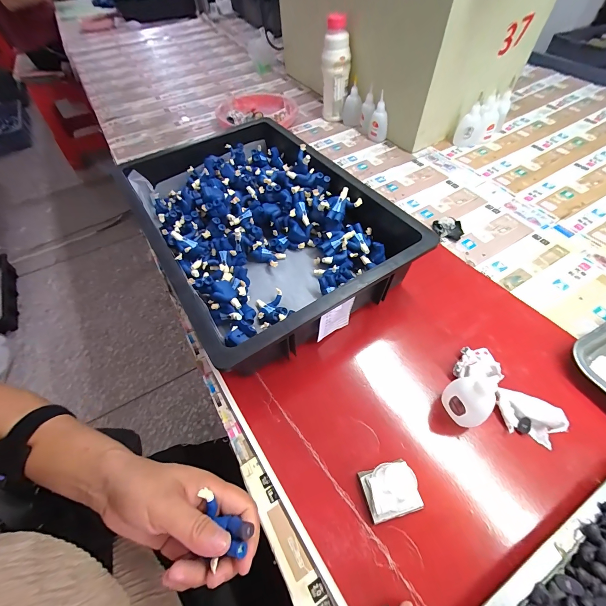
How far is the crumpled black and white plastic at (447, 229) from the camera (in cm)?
50.9
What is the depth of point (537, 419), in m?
0.304
